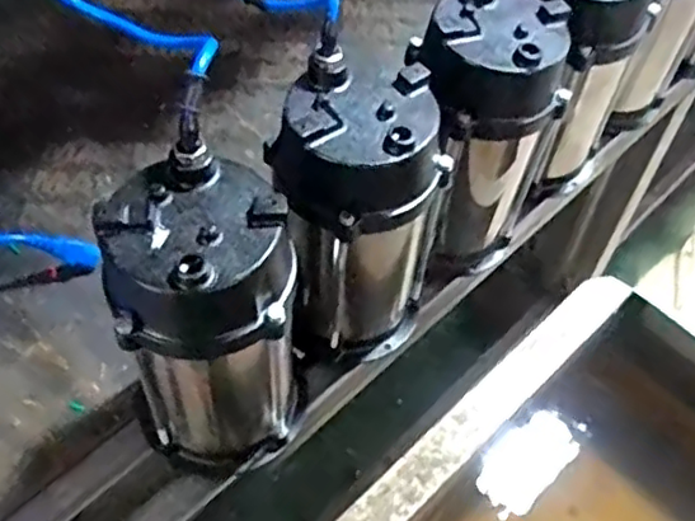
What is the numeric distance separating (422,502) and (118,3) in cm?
74.3

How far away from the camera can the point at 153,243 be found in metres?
0.45

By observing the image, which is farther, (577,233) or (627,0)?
(577,233)

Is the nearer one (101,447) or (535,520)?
(101,447)

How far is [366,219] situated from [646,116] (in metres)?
0.50

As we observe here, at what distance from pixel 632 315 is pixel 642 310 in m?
0.01

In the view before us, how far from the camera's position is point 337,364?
676 millimetres

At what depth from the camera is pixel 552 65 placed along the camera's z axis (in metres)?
0.55

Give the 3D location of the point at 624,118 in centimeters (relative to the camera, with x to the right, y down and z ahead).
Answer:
(32.0, -16.4, 85.1)

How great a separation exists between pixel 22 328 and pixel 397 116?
40.4 centimetres

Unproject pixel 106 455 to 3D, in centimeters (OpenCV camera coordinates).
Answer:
(-20.1, 16.2, 62.3)

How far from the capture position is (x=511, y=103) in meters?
0.57

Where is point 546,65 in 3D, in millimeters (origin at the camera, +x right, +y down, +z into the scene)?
(149, -146, 552)

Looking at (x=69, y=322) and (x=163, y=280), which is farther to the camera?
(x=69, y=322)

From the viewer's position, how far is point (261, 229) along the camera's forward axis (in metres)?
0.46

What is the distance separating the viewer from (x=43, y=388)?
67.0 cm

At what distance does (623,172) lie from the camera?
123.7 centimetres

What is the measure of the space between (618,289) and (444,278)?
0.17m

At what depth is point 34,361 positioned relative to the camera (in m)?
0.68

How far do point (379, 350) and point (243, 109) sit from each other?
36.7 centimetres

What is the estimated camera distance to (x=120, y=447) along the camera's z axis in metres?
0.62

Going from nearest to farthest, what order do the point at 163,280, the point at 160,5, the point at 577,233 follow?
the point at 163,280
the point at 160,5
the point at 577,233

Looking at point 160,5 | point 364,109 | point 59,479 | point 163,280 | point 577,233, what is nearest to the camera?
point 163,280
